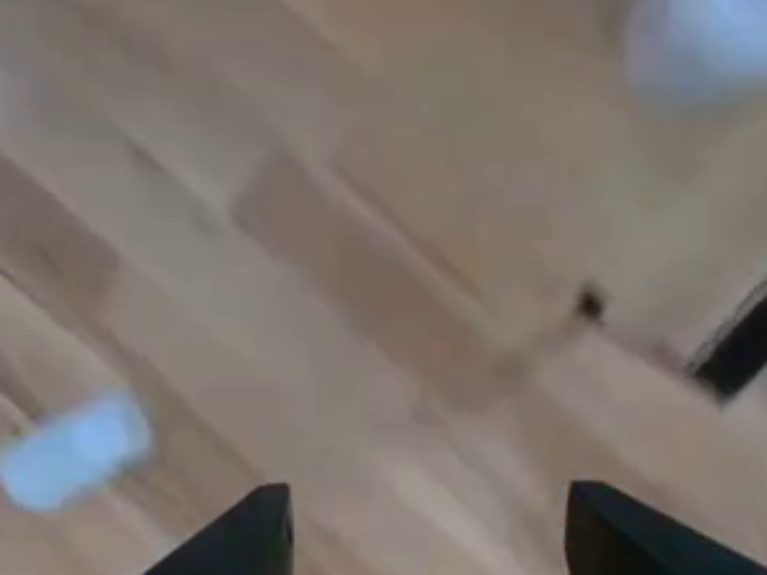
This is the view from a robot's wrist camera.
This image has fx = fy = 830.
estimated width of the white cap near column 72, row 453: 1.5 in.
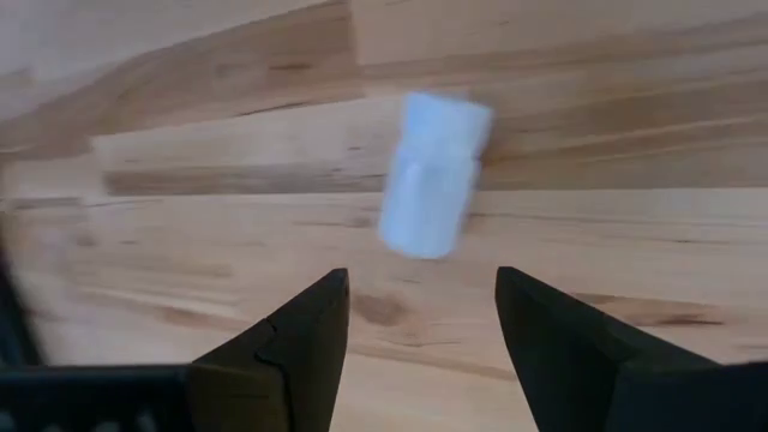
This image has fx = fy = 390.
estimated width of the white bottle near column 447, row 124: 1.3 in.
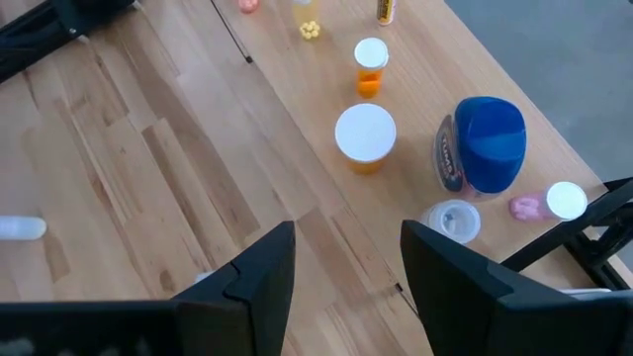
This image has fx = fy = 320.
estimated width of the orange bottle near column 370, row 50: 0.8 in.
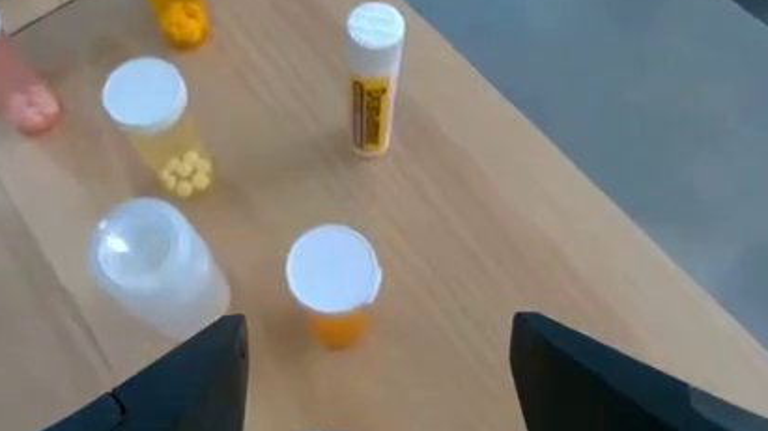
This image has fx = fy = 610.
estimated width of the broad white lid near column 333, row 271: 1.0 in.
